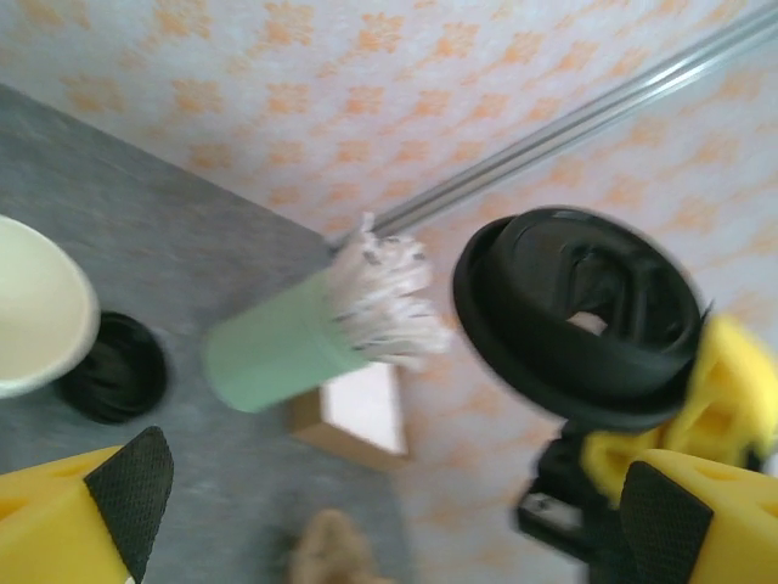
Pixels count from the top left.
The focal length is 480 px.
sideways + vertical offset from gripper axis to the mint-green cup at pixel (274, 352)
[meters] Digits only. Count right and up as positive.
[-0.110, -0.177]
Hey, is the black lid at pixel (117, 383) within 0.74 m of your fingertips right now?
yes
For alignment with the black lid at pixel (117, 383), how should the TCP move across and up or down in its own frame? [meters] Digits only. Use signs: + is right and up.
[-0.216, -0.157]
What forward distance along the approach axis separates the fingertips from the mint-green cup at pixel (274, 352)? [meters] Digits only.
0.315
